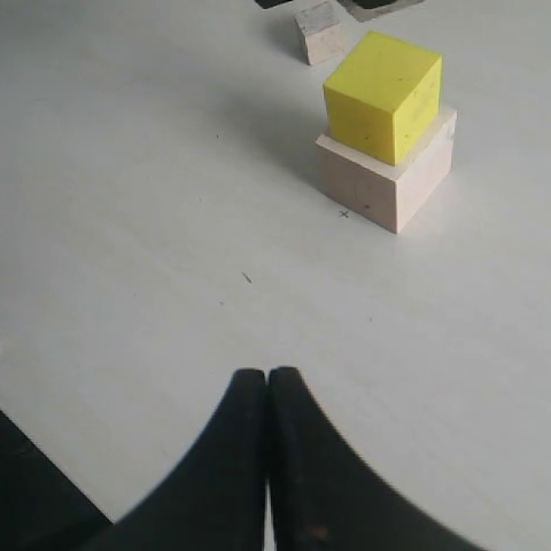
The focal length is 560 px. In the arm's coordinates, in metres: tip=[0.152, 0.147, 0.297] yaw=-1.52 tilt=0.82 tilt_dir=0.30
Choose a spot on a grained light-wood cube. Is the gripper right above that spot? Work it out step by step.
Grained light-wood cube: pixel (378, 189)
Where the gripper would land: (364, 487)
Offset right in the picture ≈ 0.028 m
Offset up in the picture ≈ 0.219 m
Picture right, in the arm's axes = (cos(yaw), sin(yaw)) = (cos(-1.52), sin(-1.52)) = (0.051, -0.999)
Picture up, in the arm's axes = (-sin(yaw), cos(yaw)) = (0.999, 0.051)
Move = offset right × picture right + offset up × picture up = 0.028 × (0.051, -0.999) + 0.219 × (0.999, 0.051) = (0.220, -0.017) m
New position = tip + move = (0.152, 0.147) + (0.220, -0.017) = (0.372, 0.130) m
Length of the move = √(0.220² + (-0.017)²) = 0.221 m
Lined up (within 0.02 m)? 0.221 ≥ 0.02, so no
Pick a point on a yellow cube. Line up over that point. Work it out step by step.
Yellow cube: pixel (382, 94)
Where the gripper would land: (364, 487)
Offset right in the picture ≈ 0.036 m
Offset up in the picture ≈ 0.244 m
Picture right, in the arm's axes = (cos(yaw), sin(yaw)) = (cos(-1.52), sin(-1.52)) = (0.051, -0.999)
Picture up, in the arm's axes = (-sin(yaw), cos(yaw)) = (0.999, 0.051)
Move = offset right × picture right + offset up × picture up = 0.036 × (0.051, -0.999) + 0.244 × (0.999, 0.051) = (0.246, -0.024) m
New position = tip + move = (0.152, 0.147) + (0.246, -0.024) = (0.398, 0.123) m
Length of the move = √(0.246² + (-0.024)²) = 0.247 m
Lined up to begin with (within 0.02 m)? 0.247 ≥ 0.02, so no
